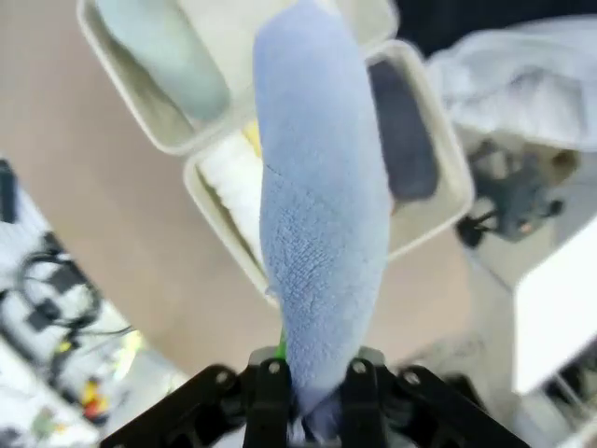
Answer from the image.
1. Report the depth value at the point at (50, 214).
0.455 metres.
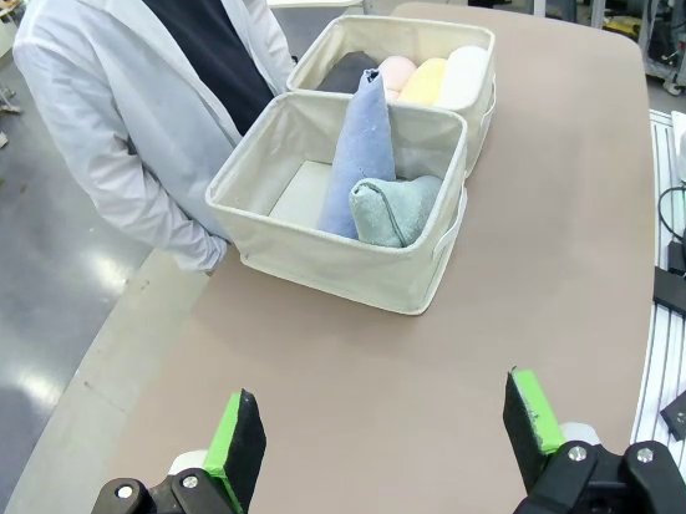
2. Report the depth value at the point at (40, 69).
0.475 metres.
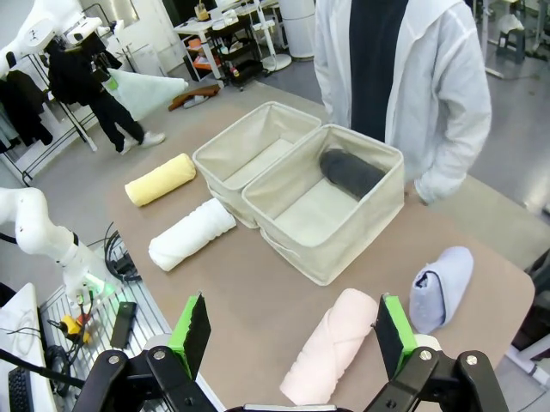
3. Report the depth value at the point at (393, 215).
0.656 metres.
